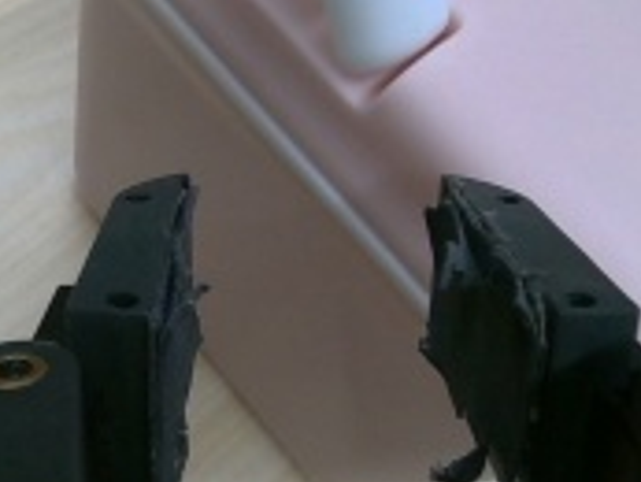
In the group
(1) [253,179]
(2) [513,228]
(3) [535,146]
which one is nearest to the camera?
(2) [513,228]

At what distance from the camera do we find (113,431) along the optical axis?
0.075m

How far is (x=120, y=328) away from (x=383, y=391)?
0.115 meters

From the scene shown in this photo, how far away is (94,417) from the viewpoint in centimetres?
7.5

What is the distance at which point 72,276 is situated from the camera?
9.75 inches

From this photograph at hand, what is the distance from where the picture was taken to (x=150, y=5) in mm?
149

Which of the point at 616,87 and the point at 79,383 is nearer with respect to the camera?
the point at 79,383

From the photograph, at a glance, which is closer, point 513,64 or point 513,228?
point 513,228

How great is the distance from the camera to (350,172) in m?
0.143

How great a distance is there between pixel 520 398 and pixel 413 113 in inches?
2.68

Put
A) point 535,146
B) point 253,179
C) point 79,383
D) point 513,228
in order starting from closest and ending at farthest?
point 79,383
point 513,228
point 535,146
point 253,179

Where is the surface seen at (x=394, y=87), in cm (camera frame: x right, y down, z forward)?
(1.2, -2.6, 13.6)

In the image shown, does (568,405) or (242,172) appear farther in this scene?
(242,172)

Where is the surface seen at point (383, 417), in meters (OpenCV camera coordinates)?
(0.014, 0.040, 0.189)

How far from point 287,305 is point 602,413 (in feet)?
0.383

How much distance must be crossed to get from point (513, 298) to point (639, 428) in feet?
0.053

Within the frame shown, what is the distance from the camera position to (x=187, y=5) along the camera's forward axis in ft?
0.473

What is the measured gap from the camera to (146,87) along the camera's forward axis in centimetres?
17.4

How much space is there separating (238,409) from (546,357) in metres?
0.183

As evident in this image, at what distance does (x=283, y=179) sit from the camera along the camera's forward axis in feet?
0.519

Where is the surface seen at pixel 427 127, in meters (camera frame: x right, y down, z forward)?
(0.018, -0.019, 0.137)

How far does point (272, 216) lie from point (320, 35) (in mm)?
46

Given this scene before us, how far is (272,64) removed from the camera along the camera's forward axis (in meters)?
0.141
